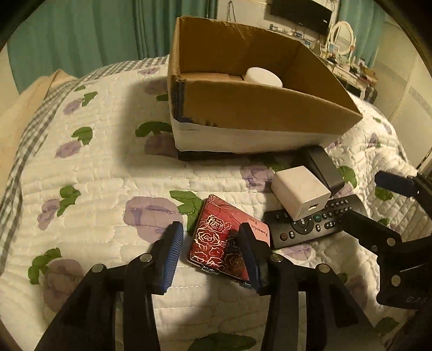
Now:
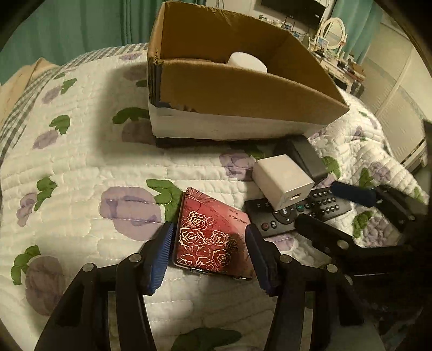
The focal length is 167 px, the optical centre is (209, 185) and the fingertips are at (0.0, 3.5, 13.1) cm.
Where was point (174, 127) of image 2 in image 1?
[196, 141]
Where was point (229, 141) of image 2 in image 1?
[249, 154]
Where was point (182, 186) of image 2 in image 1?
[204, 197]
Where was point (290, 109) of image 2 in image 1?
[306, 122]
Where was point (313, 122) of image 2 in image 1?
[328, 133]
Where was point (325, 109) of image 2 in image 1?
[340, 119]
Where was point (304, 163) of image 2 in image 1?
[321, 173]
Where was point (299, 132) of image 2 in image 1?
[315, 143]
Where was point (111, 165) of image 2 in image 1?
[135, 176]
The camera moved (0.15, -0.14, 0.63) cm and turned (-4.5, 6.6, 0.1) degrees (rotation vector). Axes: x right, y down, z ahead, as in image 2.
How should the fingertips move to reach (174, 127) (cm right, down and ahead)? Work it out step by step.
In image 1: (196, 141)
Lens distortion: small
Without the rotation = (196, 141) rotated by (4.5, -6.6, -0.1) degrees = (176, 126)
Disparity in x = 176 − 174 = 2 px, too small to triangulate
Depth ≈ 13.3 cm
Right of the camera ≈ -3.0 cm
Down from the camera ≈ -4.9 cm
From the fingertips = (right, down, depth) − fingertips = (-3.0, -4.9, 13.3) − (0.0, 3.5, 13.1) = (-3.0, -8.4, 0.2) cm
Between the fingers? no
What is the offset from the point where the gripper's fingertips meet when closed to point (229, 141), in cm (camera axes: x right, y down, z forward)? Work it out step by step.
In image 1: (249, 154)
Lens distortion: small
Without the rotation = (249, 154) rotated by (4.5, -6.6, -0.1) degrees = (230, 141)
Disparity in x = 230 − 229 = 1 px, too small to triangulate
Depth ≈ 18.9 cm
Right of the camera = (x − centre x) × depth / focal length = (229 − 209) × 18.9 / 167 = 2.3 cm
Down from the camera = (y − centre y) × depth / focal length = (141 − 185) × 18.9 / 167 = -5.0 cm
From the fingertips = (right, down, depth) − fingertips = (2.3, -5.0, 18.9) − (0.0, 3.5, 13.1) = (2.3, -8.5, 5.8) cm
Between the fingers? no
